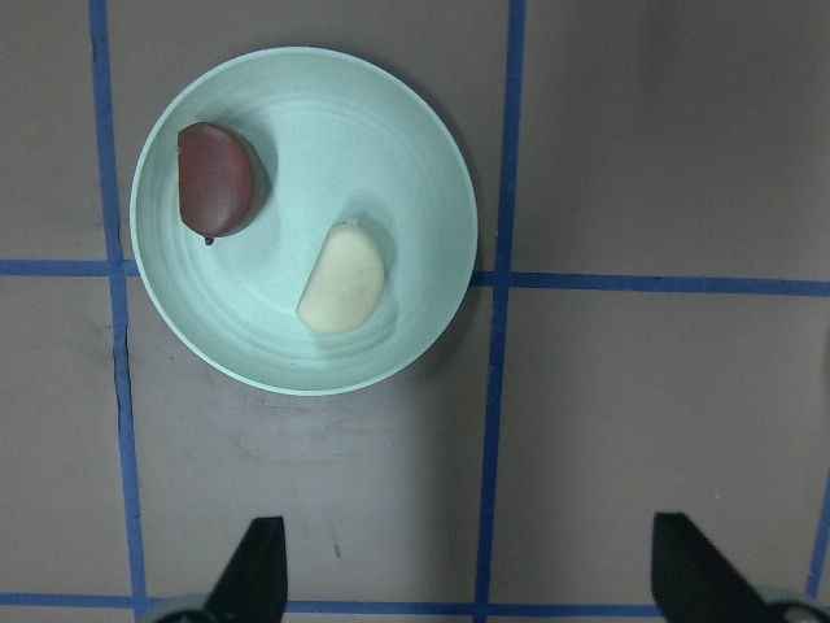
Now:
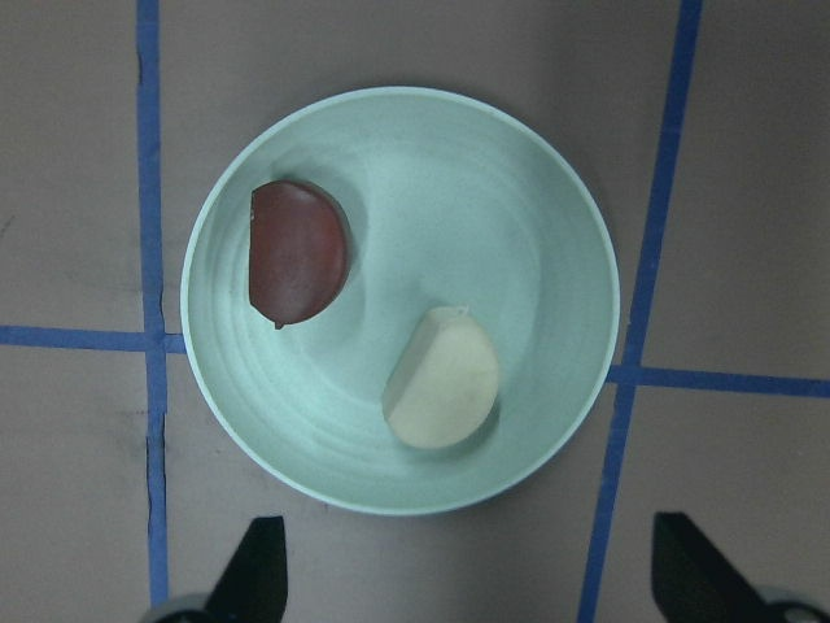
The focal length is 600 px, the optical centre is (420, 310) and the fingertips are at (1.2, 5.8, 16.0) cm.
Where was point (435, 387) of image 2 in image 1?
[331, 282]
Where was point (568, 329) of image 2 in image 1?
[444, 239]
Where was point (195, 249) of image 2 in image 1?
[139, 184]
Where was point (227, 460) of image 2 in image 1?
[180, 364]
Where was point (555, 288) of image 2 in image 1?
[431, 207]
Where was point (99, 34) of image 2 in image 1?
[61, 22]
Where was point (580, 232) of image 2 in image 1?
[443, 159]
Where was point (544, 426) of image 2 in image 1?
[430, 319]
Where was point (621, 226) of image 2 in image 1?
[483, 157]
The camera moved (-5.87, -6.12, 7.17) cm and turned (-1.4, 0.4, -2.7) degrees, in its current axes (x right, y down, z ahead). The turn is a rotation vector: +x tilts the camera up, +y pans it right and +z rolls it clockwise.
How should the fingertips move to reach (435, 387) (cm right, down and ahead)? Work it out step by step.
In image 1: (331, 282)
Lens distortion: small
Without the rotation = (331, 282) rotated by (1.4, -0.4, 2.7) degrees = (328, 263)
Shift in y = 263 − 387 = -124 px
Pixels from centre = 263 − 310 = -47 px
Depth = (focal length × move down − pixels from centre × move ahead) ÷ shift = (600 × (-6.12) − (-47) × 7.17) ÷ (-124) = (-3672 − (-336.99)) ÷ (-124) = -3335.01 ÷ (-124) = 26.9 cm
Right of the camera = (x − centre x) × depth ÷ focal length = (435 − 420) × 26.9 ÷ 600 = 0.7 cm
Down from the camera = (y − centre y) × depth ÷ focal length = (387 − 310) × 26.9 ÷ 600 = 3.5 cm
From the fingertips = (right, down, depth) − fingertips = (0.7, 3.5, 26.9) − (1.2, 5.8, 16.0) = (-0.5, -2.3, 10.9) cm
Between the fingers? no
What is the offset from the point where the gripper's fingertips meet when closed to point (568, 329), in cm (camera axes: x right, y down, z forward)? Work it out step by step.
In image 1: (444, 239)
Lens distortion: small
Without the rotation = (444, 239) rotated by (1.4, -0.4, 2.7) degrees = (444, 225)
Shift in x = 444 − 568 = -124 px
Pixels from centre = 444 − 420 = 24 px
Depth = (focal length × move right − pixels from centre × move ahead) ÷ shift = (600 × (-5.87) − 24 × 7.17) ÷ (-124) = (-3522 − 172.08) ÷ (-124) = -3694.08 ÷ (-124) = 29.8 cm
Right of the camera = (x − centre x) × depth ÷ focal length = (568 − 420) × 29.8 ÷ 600 = 7.4 cm
Down from the camera = (y − centre y) × depth ÷ focal length = (329 − 310) × 29.8 ÷ 600 = 0.9 cm
From the fingertips = (right, down, depth) − fingertips = (7.4, 0.9, 29.8) − (1.2, 5.8, 16.0) = (6.2, -4.9, 13.8) cm
Between the fingers? no
